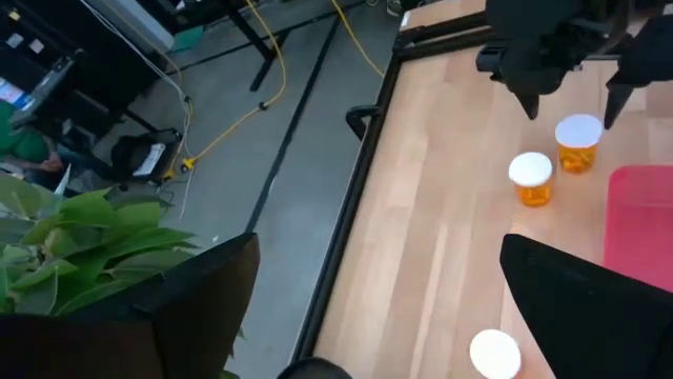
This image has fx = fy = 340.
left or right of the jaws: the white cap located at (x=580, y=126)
My answer: right.
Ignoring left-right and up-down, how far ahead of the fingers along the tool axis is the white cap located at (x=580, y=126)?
Looks like 0.303 metres.
